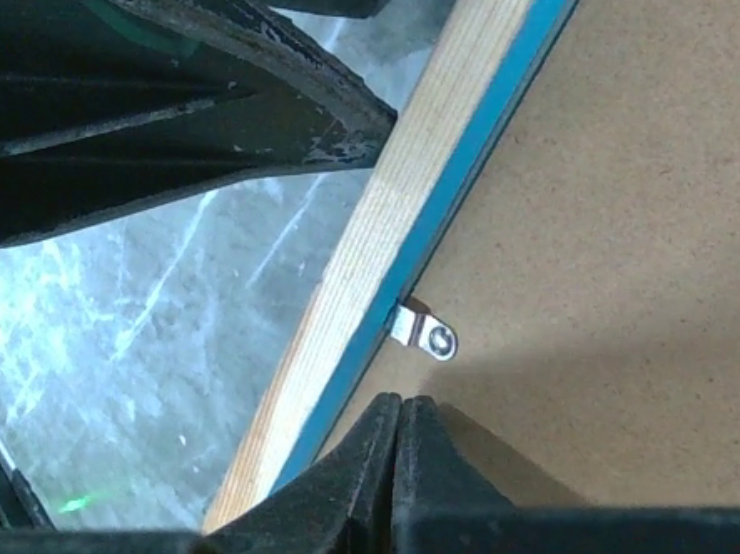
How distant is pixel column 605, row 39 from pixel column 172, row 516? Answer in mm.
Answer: 214 millimetres
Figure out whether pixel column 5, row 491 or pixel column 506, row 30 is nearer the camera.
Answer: Pixel column 506, row 30
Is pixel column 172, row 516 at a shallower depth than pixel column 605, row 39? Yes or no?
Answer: No
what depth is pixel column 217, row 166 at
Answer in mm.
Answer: 140 millimetres
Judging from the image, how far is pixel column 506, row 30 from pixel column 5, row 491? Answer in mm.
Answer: 342 millimetres
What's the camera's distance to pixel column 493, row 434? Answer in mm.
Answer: 141 millimetres
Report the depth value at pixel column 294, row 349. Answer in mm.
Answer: 169 millimetres
